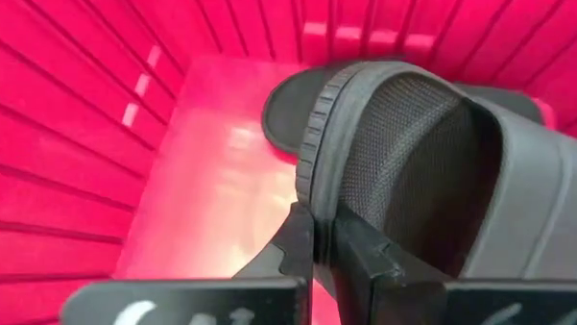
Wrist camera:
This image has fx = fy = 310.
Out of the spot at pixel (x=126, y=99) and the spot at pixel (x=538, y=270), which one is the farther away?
The spot at pixel (x=126, y=99)
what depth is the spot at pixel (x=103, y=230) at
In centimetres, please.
~28.4 centimeters
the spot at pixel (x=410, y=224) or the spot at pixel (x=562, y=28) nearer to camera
The spot at pixel (x=410, y=224)
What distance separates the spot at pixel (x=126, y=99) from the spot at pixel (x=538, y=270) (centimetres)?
~31.6 centimeters
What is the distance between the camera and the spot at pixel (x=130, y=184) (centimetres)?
~30.9 centimeters
